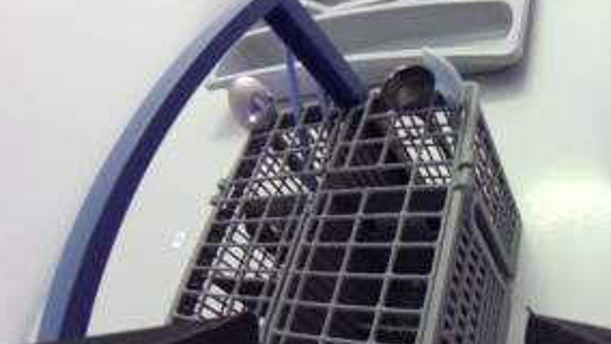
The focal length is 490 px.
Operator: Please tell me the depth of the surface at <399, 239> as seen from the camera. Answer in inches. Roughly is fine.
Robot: Approximately 8 in.
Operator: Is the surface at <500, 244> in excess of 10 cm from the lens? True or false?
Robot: True.
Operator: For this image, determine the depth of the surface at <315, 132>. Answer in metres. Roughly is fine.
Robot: Approximately 0.28 m.
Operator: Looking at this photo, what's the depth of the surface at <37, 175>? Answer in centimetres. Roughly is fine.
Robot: Approximately 64 cm.
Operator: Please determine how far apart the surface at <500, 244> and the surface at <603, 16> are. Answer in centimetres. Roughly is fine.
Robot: Approximately 28 cm.
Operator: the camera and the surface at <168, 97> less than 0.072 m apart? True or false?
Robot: False.
